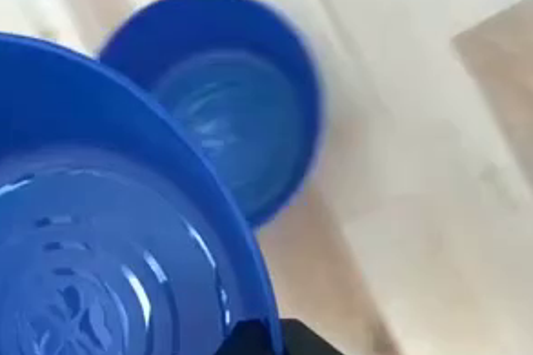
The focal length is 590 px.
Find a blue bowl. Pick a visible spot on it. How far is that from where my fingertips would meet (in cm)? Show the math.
Where the fingertips would meet: pixel (275, 351), depth: about 11.0 cm
Blue bowl: pixel (206, 48), depth: about 31.2 cm
Ahead = object depth - fingertip depth = 31.2 - 11.0 = 20.2 cm
Right of the fingertips: about -1.7 cm
Down from the fingertips: about -12.5 cm
Distance = sqrt(ahead^2 + right^2 + down^2) = sqrt(20.2^2 + (-1.7)^2 + (-12.5)^2) = 23.8 cm
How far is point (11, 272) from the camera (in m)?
0.15
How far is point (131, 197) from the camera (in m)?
0.15
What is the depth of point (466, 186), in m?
0.29
